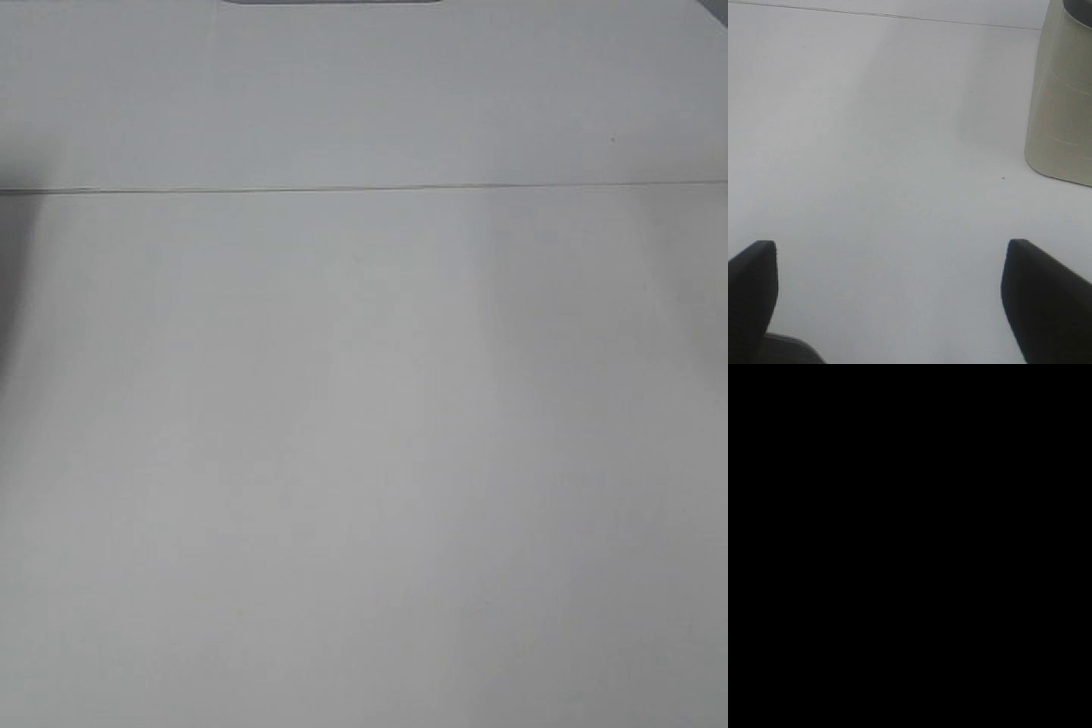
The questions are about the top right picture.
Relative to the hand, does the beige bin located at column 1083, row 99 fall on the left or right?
right
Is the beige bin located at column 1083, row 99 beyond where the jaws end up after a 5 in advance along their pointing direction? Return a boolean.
true
